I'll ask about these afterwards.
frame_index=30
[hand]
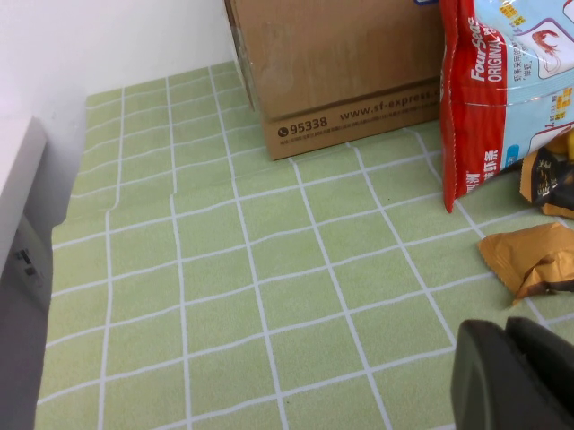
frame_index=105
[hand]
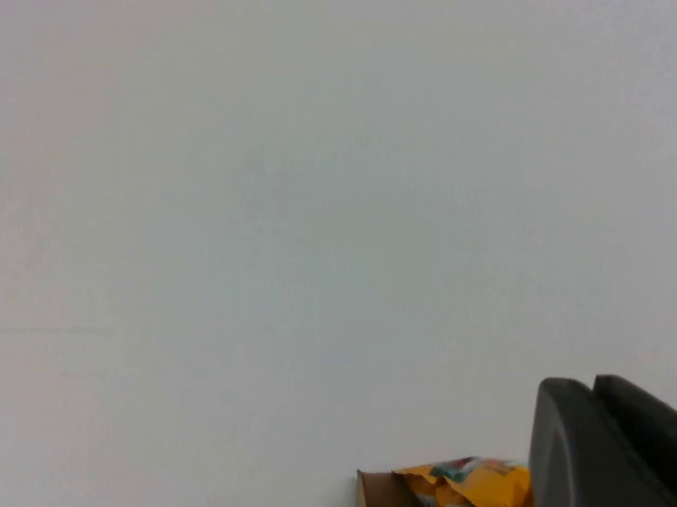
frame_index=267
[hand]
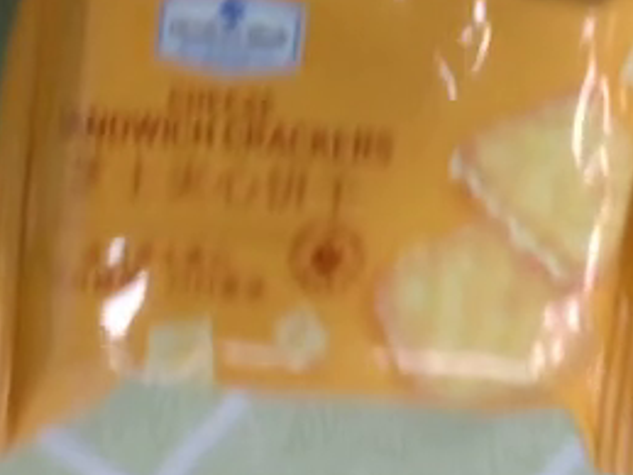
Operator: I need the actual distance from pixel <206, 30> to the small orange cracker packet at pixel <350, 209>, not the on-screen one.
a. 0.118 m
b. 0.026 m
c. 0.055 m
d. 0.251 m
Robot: b
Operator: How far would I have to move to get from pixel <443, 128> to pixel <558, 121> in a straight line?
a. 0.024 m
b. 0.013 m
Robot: b
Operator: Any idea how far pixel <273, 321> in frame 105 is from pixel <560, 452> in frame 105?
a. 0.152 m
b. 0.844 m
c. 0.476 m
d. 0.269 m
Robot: c
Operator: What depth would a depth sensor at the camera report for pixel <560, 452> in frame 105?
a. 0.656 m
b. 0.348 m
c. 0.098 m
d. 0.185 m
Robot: c
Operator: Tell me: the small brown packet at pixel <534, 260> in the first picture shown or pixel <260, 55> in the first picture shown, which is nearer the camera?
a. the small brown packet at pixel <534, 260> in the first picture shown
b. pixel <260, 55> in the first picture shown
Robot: a
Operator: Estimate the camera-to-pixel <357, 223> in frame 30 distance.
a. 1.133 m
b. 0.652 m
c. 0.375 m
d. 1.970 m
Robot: c
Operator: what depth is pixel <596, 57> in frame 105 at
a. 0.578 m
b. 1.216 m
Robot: a
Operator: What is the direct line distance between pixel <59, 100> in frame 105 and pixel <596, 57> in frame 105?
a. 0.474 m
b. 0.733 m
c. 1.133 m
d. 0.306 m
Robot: a
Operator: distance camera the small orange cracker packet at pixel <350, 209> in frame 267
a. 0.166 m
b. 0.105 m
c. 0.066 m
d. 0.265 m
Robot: a
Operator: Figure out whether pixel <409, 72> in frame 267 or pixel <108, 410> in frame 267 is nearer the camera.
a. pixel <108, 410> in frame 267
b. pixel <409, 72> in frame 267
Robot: b
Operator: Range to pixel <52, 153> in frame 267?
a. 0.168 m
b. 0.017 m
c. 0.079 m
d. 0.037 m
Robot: a
